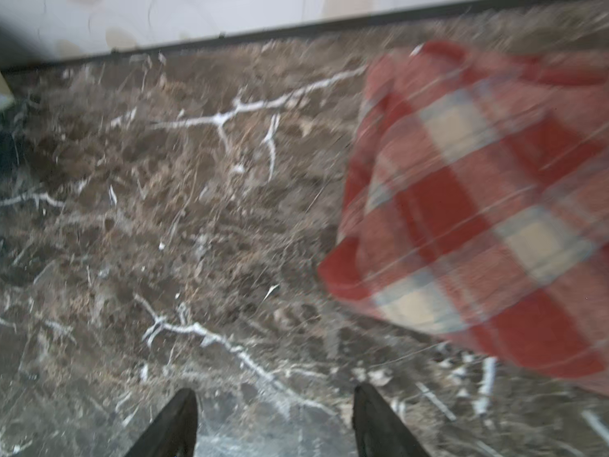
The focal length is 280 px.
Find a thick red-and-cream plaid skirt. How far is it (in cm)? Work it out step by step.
Pixel: (499, 191)
Endpoints: (492, 356), (514, 55)
Apparent size = √((514 − 492)² + (356 − 55)²) = 302 px
Real size ≈ 19.6 cm
Distance from the camera = focal length × real size / apparent size = 280 × 19.6 / 302 = 18.2 cm
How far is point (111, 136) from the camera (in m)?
0.366
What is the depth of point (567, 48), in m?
0.223
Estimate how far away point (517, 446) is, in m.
0.182
